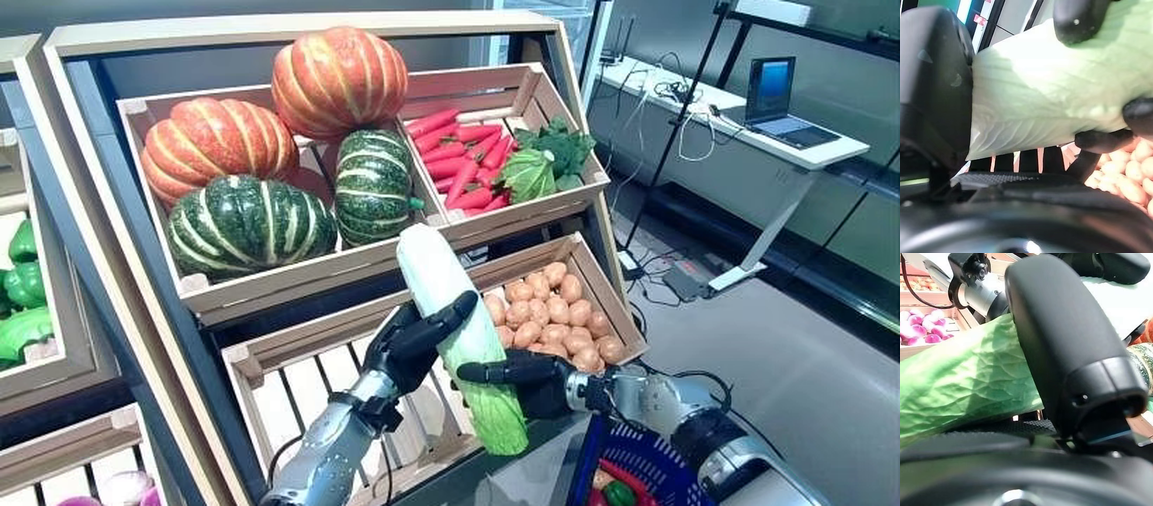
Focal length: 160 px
Between the green leaves seen at (958, 384) and the spot at (977, 279), the lens is nearest to the green leaves seen at (958, 384).
In camera coordinates, the spot at (957, 263) has a depth of 171 mm.
Between the green leaves seen at (958, 384) and the spot at (957, 263), the distance is 162 mm.
The front-to-back separation from the spot at (950, 389) back to the spot at (1127, 271) is 33 mm.
The range from the camera to the spot at (1141, 271) is 115 mm.
From the viewpoint of this photo, the spot at (1002, 288) is 194 mm away.
The spot at (987, 384) sits 89 mm from the camera.
The straight-line distance between the spot at (1127, 271) and the spot at (950, 389) is 145 mm.
